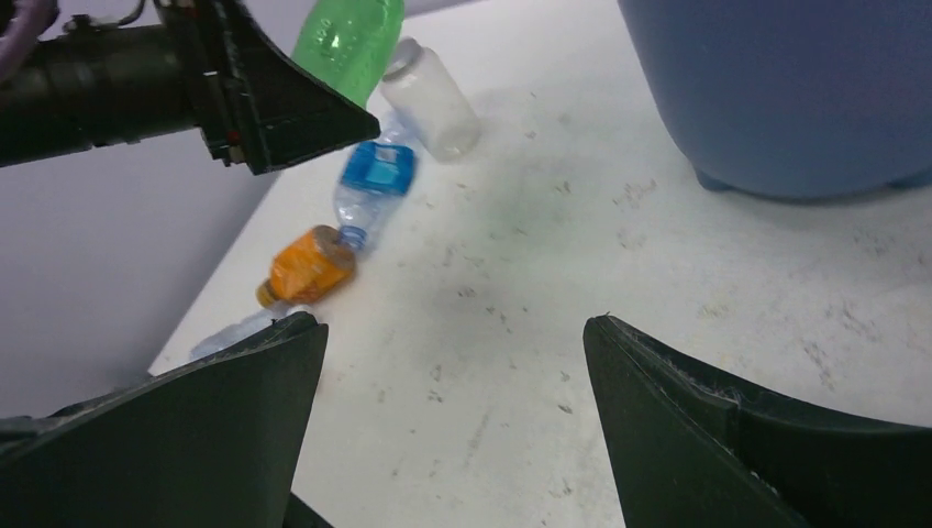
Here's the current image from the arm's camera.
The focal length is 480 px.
(1) Are the parallel jaws to the left of the green bottle at <347, 39>?
Solution: Nope.
(2) Looking at the image, are the gripper's fingertips to the left or to the right of the orange bottle at <315, 264>?
Solution: Right.
(3) When the orange bottle at <315, 264> is the comparison point, does the green bottle at <347, 39> sit closer to the camera or farther from it?
Solution: Closer.
(4) in the photo, does the orange bottle at <315, 264> have to go down or up to get to the green bottle at <347, 39>?
Solution: Up.
